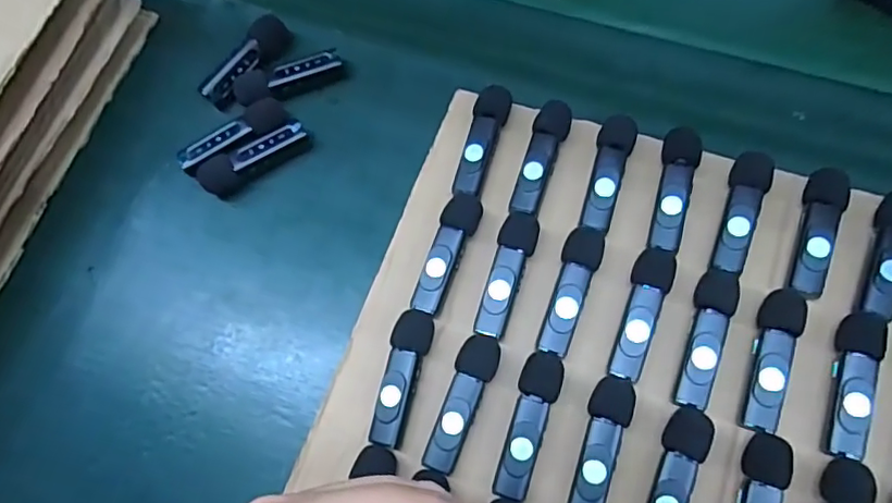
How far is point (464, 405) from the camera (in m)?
0.279
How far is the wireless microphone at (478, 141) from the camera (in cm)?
33.0
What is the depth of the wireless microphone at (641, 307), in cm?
29.3
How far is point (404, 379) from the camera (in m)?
0.285
